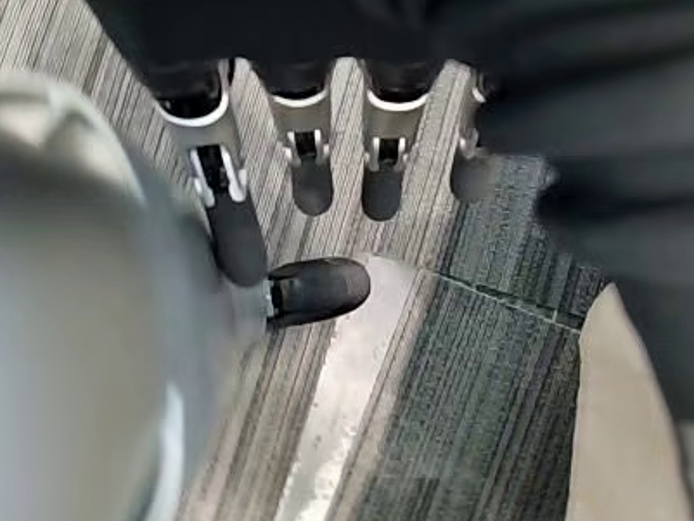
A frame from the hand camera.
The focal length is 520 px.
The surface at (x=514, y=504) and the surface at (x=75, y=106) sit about 576 mm from each other.
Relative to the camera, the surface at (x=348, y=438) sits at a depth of 574 mm.
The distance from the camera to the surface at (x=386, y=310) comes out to 586 mm.
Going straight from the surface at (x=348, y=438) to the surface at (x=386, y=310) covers 143 mm.
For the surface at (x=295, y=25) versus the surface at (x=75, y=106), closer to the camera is the surface at (x=295, y=25).
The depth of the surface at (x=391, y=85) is 125 mm.
